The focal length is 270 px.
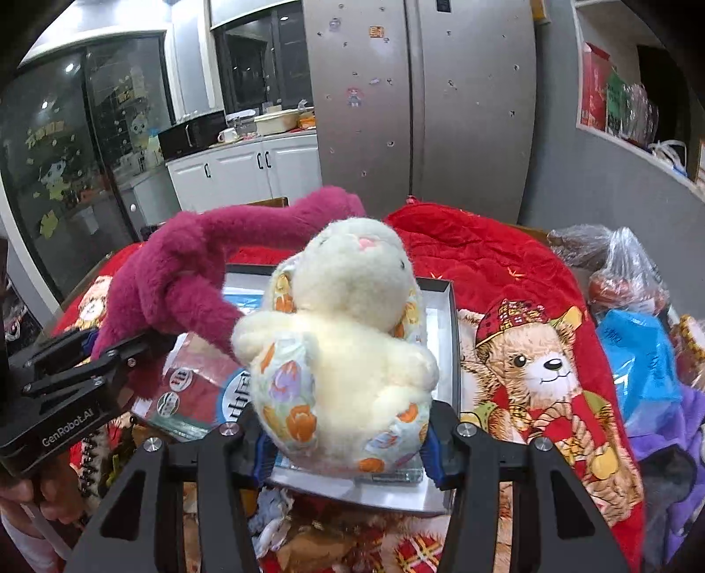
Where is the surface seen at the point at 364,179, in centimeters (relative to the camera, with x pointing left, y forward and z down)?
(-7.3, 106.9, -53.1)

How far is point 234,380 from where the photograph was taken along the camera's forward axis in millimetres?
231

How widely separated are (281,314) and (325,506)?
15.0 centimetres

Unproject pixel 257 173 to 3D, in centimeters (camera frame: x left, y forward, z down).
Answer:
(57.3, 151.2, -83.5)

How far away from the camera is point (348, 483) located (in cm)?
16.1

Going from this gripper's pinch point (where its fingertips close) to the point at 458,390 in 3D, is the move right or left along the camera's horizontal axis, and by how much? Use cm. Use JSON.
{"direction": "right", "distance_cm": 7.8}

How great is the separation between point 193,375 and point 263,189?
1629 millimetres

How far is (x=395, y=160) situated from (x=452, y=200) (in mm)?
296

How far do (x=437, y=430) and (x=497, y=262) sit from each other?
1.022 ft

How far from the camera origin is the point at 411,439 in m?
0.075

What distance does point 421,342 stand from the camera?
0.344 feet

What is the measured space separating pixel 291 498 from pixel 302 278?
0.439ft

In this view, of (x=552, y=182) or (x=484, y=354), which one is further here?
(x=552, y=182)

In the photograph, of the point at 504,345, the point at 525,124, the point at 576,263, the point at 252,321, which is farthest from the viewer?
the point at 525,124

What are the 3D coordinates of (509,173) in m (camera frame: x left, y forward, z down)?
(-0.666, 0.873, -0.538)

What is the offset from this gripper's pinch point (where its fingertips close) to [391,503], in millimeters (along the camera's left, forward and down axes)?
(-29, 19, 101)

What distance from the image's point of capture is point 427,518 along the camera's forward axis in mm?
138

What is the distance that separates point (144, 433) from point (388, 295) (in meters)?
0.216

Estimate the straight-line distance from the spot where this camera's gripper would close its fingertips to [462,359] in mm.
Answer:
151

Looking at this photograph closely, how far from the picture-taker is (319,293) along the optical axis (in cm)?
9.4

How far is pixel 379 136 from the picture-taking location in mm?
919

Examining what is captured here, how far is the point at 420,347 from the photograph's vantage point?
0.093 m

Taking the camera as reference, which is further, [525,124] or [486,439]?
[525,124]

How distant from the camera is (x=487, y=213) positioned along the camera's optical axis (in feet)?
3.361

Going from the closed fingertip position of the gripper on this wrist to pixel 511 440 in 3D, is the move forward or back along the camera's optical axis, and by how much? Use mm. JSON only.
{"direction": "forward", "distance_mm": 40}

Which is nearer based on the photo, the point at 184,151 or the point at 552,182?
the point at 552,182

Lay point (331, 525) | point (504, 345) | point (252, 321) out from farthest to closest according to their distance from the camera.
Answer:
point (504, 345) → point (331, 525) → point (252, 321)
